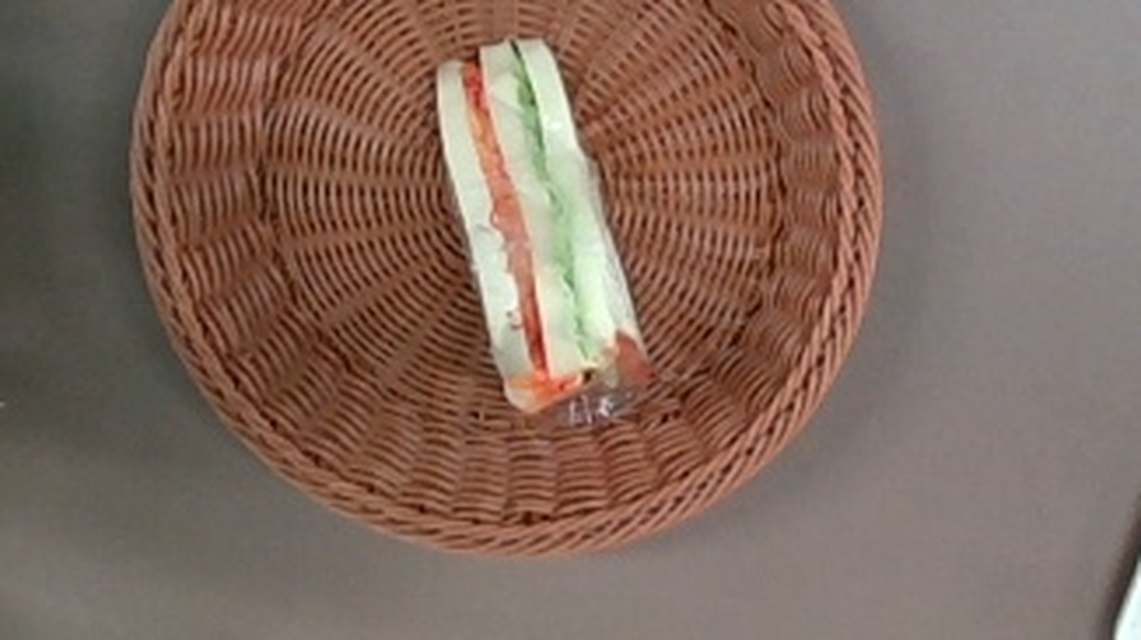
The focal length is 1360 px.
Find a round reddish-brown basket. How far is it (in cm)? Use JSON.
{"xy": [292, 215], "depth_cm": 57.9}
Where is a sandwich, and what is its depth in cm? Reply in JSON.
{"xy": [544, 250], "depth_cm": 49.2}
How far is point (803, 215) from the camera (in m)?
0.560
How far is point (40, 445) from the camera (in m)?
0.612
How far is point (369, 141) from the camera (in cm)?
57.2
